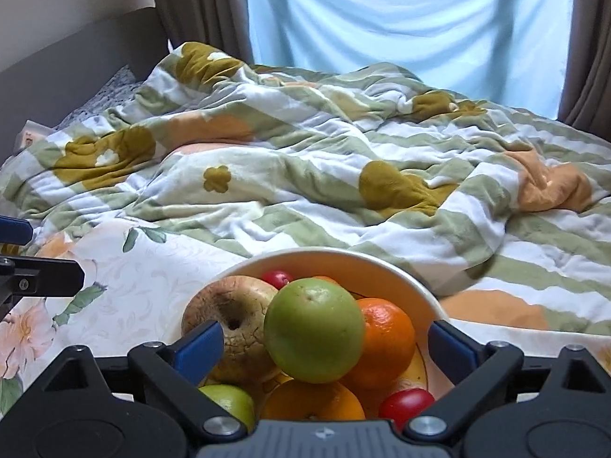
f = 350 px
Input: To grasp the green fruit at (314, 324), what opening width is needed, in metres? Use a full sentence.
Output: The green fruit at (314, 324) is approximately 0.049m in width.
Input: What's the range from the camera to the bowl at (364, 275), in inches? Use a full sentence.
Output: The distance between the lens and the bowl at (364, 275) is 10.0in.
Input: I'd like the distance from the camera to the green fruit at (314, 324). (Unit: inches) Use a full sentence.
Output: From the lens, the green fruit at (314, 324) is about 6.2in away.
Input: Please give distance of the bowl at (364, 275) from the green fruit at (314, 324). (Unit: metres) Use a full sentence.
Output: The Euclidean distance from the bowl at (364, 275) to the green fruit at (314, 324) measures 0.103m.
